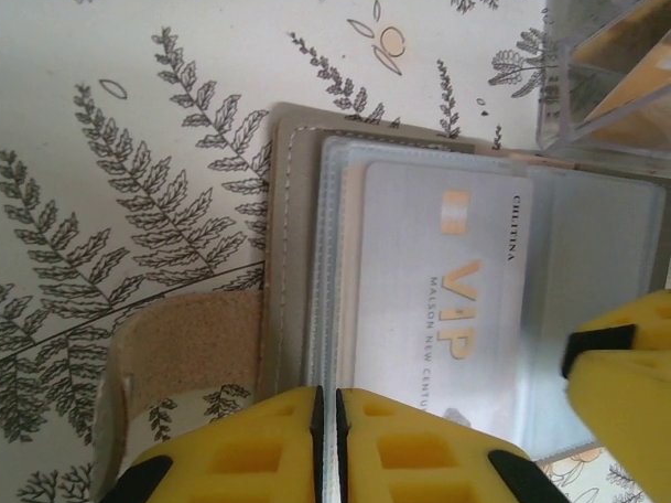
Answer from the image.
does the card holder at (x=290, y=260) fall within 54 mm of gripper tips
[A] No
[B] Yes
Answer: B
